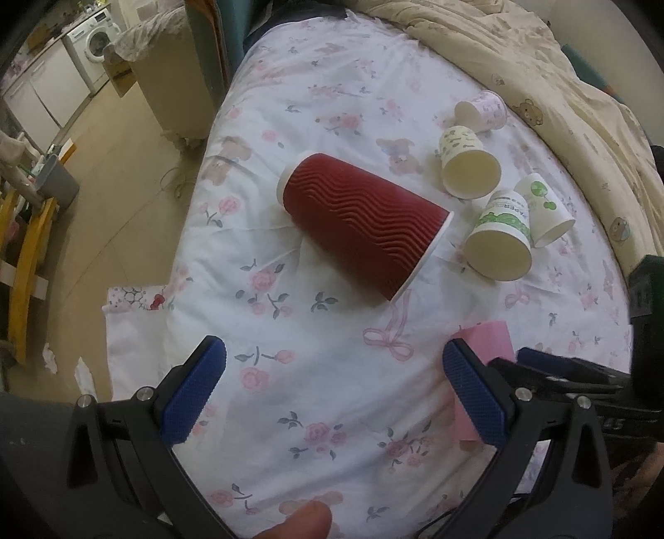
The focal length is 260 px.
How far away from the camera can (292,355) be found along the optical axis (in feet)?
0.613

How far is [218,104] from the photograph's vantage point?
0.396 metres

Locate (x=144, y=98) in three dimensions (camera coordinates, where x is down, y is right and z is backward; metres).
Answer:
(-0.981, -1.106, -0.935)

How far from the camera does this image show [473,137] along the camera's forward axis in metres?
0.227

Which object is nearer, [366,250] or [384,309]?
[366,250]

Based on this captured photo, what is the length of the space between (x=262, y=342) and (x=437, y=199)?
0.226 m

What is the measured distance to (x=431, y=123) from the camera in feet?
1.002

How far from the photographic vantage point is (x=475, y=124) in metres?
0.291

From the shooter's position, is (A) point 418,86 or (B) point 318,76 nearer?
(B) point 318,76

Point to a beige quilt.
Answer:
(518, 62)

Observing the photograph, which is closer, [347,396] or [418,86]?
[347,396]

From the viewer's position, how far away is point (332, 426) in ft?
0.553

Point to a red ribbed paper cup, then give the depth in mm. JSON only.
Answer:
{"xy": [361, 224], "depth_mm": 167}

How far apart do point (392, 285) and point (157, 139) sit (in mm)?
1207

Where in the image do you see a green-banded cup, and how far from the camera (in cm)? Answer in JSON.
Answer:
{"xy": [500, 245], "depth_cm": 19.7}

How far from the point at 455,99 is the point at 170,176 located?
3.076 feet

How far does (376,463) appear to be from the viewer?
0.533ft

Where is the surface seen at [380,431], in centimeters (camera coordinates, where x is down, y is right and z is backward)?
(13.4, 3.8, -17.3)

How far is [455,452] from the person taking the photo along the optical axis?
168 mm

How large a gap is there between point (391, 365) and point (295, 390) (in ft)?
0.262
